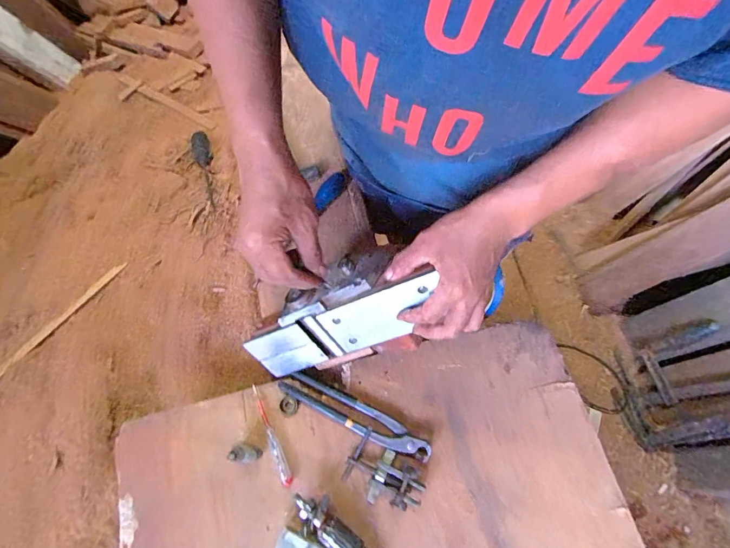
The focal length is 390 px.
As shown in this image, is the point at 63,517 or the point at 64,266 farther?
the point at 64,266

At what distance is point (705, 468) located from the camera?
107.8cm

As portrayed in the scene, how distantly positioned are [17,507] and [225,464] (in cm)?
36.0

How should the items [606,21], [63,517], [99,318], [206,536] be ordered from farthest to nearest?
[99,318] > [63,517] > [206,536] > [606,21]

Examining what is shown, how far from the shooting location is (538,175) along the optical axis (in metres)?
0.378

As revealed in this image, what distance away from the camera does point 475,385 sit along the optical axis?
54.3cm

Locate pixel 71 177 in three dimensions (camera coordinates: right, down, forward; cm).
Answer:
(-70.0, -22.9, 93.3)

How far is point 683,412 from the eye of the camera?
3.491 ft

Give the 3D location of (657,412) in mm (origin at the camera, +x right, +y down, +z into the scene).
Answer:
(837, 398, 1121)

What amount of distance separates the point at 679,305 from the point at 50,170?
1.709m

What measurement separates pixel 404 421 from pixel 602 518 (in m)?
0.268

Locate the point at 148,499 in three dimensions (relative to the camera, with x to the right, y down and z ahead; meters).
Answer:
(-0.289, 0.301, 0.522)

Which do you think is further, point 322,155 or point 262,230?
point 322,155

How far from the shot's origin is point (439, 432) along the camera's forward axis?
1.720 ft

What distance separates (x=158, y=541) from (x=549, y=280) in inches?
49.51

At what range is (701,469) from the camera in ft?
3.568

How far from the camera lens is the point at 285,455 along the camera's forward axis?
52.5 cm

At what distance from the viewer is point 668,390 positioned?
1105 millimetres

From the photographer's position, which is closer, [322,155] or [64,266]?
[322,155]

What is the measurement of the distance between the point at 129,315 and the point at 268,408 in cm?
36.2

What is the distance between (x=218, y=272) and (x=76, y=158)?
1.836ft

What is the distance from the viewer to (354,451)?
52.1 centimetres

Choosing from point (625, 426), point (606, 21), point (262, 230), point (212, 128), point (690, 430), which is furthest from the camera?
point (625, 426)
